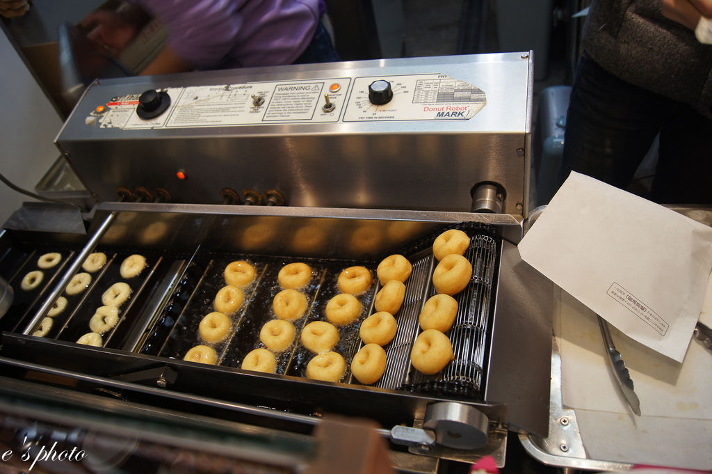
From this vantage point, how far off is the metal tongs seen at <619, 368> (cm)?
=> I'd say 75.4 centimetres.
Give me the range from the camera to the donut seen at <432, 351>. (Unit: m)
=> That's 0.768 metres.
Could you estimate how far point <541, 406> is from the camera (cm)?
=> 71.7 centimetres, roughly.
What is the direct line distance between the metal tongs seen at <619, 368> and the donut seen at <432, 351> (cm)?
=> My estimate is 23.1 centimetres.
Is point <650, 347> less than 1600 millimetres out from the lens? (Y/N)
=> Y.
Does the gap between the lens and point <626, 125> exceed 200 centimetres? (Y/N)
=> N.
